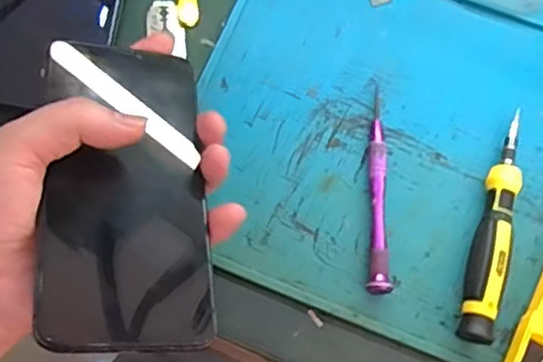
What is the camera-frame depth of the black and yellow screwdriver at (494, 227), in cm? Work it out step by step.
Edge pixels: (516, 111), (474, 343)
Real size across the line of sight ≈ 12.5 cm
Apparent size = sqrt((516 - 474)^2 + (343 - 111)^2) = 236 px
Focal length ≈ 630 px
Depth = focal length * real size / apparent size = 630 * 12.5 / 236 = 33.4 cm
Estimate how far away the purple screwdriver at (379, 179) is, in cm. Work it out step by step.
Edge pixels: (378, 86), (378, 295)
Real size across the line of sight ≈ 11.3 cm
Apparent size = 295 - 86 = 209 px
Depth = focal length * real size / apparent size = 630 * 11.3 / 209 = 34.1 cm
